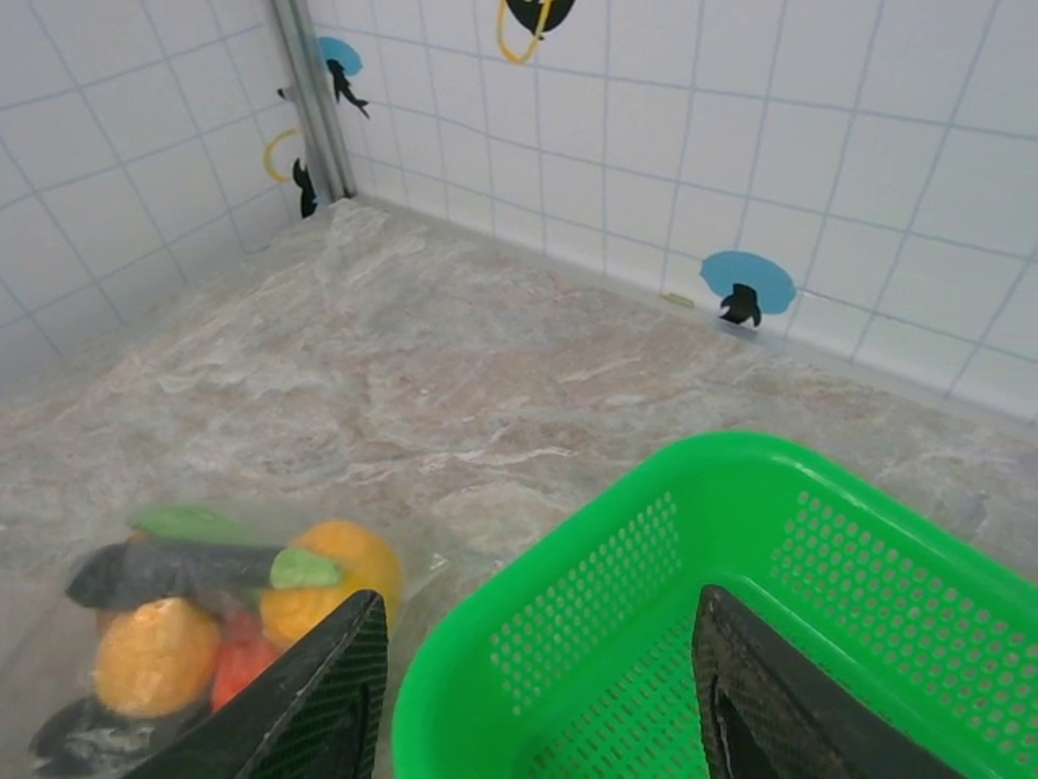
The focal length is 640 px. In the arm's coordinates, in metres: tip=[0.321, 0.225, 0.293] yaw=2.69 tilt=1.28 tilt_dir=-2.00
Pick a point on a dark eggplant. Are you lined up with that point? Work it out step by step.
Dark eggplant: pixel (162, 572)
Where the gripper would land if lowered straight down: below the picture
Error right in the picture: about -0.221 m
Error up in the picture: about 0.139 m
Picture right, in the arm's axes = (cos(yaw), sin(yaw)) = (cos(2.69), sin(2.69)) = (-0.900, 0.436)
Picture up, in the arm's axes = (-sin(yaw), cos(yaw)) = (-0.436, -0.900)
Move = error right * picture right + error up * picture up = -0.221 * (-0.900, 0.436) + 0.139 * (-0.436, -0.900) = (0.138, -0.221) m
Target = tip + move = (0.321, 0.225) + (0.138, -0.221) = (0.459, 0.004) m
Length of the move = sqrt(0.138^2 + (-0.221)^2) = 0.261 m
Lined up (within 0.02 m)? 0.261 >= 0.02, so no
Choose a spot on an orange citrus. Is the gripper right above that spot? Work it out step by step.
Orange citrus: pixel (341, 568)
Where the gripper would land if lowered straight down: below the picture
Error right in the picture: about -0.114 m
Error up in the picture: about 0.130 m
Picture right, in the arm's axes = (cos(yaw), sin(yaw)) = (cos(2.69), sin(2.69)) = (-0.900, 0.436)
Picture up, in the arm's axes = (-sin(yaw), cos(yaw)) = (-0.436, -0.900)
Move = error right * picture right + error up * picture up = -0.114 * (-0.900, 0.436) + 0.130 * (-0.436, -0.900) = (0.046, -0.167) m
Target = tip + move = (0.321, 0.225) + (0.046, -0.167) = (0.367, 0.058) m
Length of the move = sqrt(0.046^2 + (-0.167)^2) = 0.173 m
Lined up (within 0.02 m)? 0.173 >= 0.02, so no
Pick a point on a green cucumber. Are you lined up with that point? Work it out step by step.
Green cucumber: pixel (192, 523)
Where the gripper would land if lowered straight down: below the picture
Error right in the picture: about -0.222 m
Error up in the picture: about 0.176 m
Picture right, in the arm's axes = (cos(yaw), sin(yaw)) = (cos(2.69), sin(2.69)) = (-0.900, 0.436)
Picture up, in the arm's axes = (-sin(yaw), cos(yaw)) = (-0.436, -0.900)
Move = error right * picture right + error up * picture up = -0.222 * (-0.900, 0.436) + 0.176 * (-0.436, -0.900) = (0.123, -0.255) m
Target = tip + move = (0.321, 0.225) + (0.123, -0.255) = (0.444, -0.030) m
Length of the move = sqrt(0.123^2 + (-0.255)^2) = 0.283 m
Lined up (within 0.02 m)? 0.283 >= 0.02, so no
